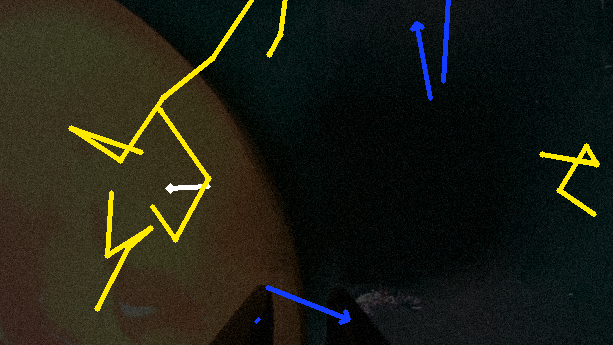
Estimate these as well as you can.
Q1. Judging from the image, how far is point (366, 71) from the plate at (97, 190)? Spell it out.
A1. nine centimetres

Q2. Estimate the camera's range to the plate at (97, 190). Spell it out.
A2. twelve centimetres

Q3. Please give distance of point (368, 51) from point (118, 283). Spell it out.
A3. eleven centimetres

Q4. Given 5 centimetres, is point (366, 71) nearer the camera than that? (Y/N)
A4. N

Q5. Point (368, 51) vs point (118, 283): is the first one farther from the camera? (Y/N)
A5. N

